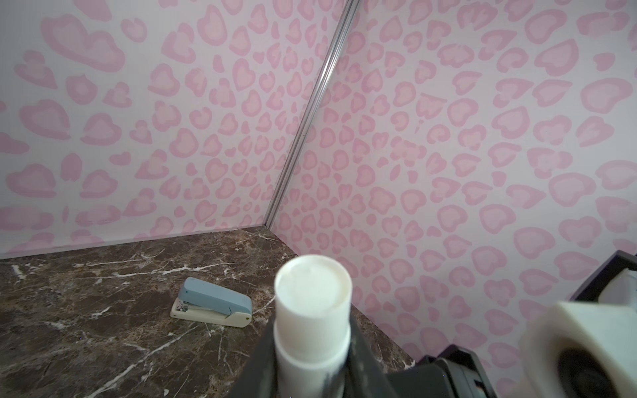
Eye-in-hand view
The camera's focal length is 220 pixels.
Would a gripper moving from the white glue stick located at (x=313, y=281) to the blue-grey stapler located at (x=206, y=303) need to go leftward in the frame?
Yes.
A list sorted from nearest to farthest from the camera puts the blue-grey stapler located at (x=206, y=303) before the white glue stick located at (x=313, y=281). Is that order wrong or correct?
Wrong.
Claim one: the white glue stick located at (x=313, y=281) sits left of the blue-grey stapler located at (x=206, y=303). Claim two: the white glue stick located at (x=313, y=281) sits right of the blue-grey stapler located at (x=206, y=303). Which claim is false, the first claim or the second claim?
The first claim.
